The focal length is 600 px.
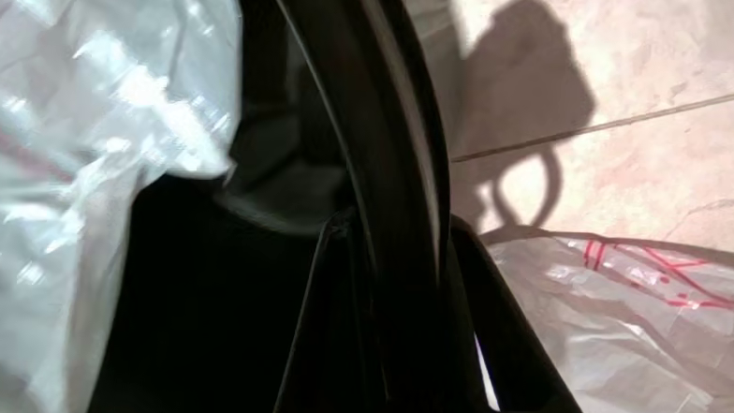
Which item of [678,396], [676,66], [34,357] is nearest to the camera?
[34,357]

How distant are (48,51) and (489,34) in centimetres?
25.4

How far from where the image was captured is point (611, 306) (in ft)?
1.053

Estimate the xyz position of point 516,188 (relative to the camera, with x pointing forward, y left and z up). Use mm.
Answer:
(394, -95, 11)

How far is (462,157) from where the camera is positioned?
0.394 metres

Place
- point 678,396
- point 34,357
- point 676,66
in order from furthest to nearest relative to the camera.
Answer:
1. point 676,66
2. point 678,396
3. point 34,357

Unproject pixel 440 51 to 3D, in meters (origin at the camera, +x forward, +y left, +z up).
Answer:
(0.377, -0.043, 0.093)

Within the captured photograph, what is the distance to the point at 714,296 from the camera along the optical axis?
339 millimetres

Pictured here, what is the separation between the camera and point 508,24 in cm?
36.9

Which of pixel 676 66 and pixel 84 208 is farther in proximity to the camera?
pixel 676 66

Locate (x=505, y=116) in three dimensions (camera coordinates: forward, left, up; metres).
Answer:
(0.383, -0.085, 0.055)

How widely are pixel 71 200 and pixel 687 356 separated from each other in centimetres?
28.5

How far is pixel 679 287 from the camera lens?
13.58 inches

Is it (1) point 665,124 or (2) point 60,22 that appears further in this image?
(1) point 665,124

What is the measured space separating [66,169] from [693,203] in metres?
0.357

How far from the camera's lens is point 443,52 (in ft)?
1.237

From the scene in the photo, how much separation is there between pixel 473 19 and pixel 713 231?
0.671ft

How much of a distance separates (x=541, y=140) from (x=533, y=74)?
0.135 feet

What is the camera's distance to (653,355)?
0.962 feet

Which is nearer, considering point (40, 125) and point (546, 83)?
point (40, 125)

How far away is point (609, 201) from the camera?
0.389m

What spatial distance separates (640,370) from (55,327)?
0.256 meters

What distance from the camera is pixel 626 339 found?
11.85 inches
